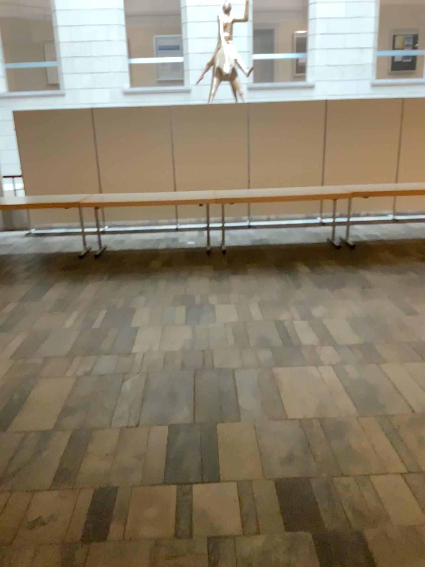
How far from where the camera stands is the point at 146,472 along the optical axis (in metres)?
2.23

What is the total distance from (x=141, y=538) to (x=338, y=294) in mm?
3175

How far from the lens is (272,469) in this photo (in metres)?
2.22

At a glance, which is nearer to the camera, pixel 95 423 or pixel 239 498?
pixel 239 498

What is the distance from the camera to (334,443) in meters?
2.39

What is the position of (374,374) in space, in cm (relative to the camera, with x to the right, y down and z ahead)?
(103, 59, 304)

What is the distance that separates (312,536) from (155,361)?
1.72m

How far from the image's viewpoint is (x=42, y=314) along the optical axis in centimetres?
425

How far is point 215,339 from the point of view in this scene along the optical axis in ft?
12.0

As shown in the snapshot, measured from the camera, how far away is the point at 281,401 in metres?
2.78

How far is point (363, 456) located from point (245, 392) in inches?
31.9

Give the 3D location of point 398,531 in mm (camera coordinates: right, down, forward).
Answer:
(727, 980, 1862)

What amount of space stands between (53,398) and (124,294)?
1.97 meters

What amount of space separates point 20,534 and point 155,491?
0.56 m

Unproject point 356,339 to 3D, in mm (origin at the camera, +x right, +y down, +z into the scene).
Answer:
(1078, 430, 3574)

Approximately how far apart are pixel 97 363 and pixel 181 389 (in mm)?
724

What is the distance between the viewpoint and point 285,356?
3328 millimetres

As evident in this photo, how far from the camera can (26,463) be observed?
2312mm

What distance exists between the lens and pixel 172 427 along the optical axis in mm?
2559
